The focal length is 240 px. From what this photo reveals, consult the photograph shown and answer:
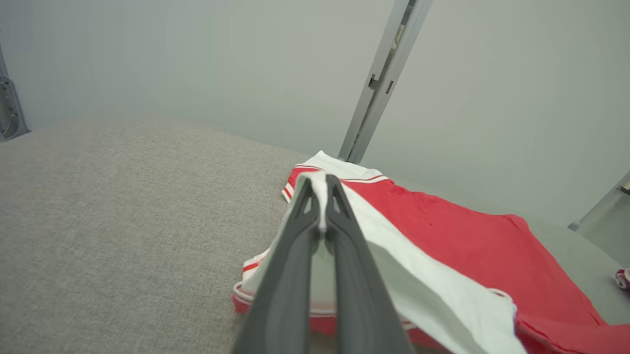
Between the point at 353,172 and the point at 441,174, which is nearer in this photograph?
the point at 353,172

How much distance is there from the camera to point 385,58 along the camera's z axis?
615 mm

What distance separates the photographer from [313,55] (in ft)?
1.998

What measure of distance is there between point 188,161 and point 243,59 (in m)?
0.400

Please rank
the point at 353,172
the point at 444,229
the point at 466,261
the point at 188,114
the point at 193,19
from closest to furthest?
the point at 466,261 < the point at 444,229 < the point at 353,172 < the point at 193,19 < the point at 188,114

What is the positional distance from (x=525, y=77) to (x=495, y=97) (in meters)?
0.088

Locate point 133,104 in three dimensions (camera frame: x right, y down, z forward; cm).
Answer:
(-52.8, -17.8, 66.0)

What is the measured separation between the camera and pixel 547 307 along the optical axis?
0.262 m

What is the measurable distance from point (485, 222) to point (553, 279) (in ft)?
0.359

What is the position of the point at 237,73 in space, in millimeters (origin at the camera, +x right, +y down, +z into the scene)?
(-212, -248, 627)

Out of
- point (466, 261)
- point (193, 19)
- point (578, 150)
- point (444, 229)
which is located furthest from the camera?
point (578, 150)

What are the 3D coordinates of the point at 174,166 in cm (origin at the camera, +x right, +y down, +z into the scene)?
(-18.3, 0.0, 29.8)

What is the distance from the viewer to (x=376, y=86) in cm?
65.7

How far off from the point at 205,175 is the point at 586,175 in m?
1.200

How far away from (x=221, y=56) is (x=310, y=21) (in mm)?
242

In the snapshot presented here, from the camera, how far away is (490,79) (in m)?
0.645

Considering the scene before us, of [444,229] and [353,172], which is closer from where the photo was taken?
[444,229]

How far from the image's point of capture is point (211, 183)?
0.290 m

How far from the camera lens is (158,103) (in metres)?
0.660

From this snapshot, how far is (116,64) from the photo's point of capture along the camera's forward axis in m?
0.605

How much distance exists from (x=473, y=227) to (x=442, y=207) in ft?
0.168

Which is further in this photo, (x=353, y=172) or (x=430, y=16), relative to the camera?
(x=430, y=16)

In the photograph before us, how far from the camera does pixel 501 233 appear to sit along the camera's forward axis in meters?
0.369
